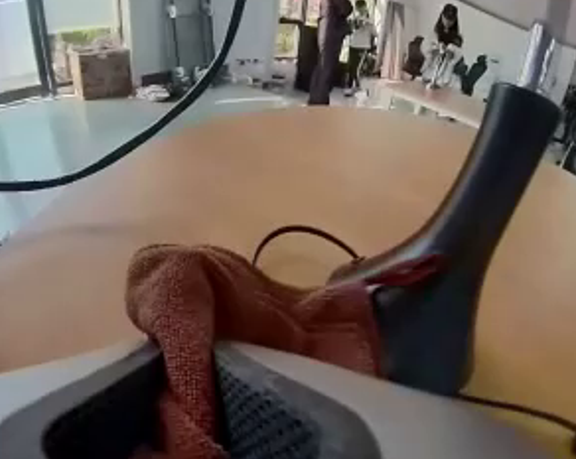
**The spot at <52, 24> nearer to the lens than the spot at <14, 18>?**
No

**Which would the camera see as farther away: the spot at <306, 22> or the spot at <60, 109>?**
That's the spot at <306, 22>.

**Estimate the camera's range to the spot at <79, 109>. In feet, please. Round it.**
About 7 ft from the camera.

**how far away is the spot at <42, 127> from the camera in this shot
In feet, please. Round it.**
6 ft from the camera.

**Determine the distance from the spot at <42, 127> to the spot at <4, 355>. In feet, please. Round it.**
Around 9 ft, point to point.

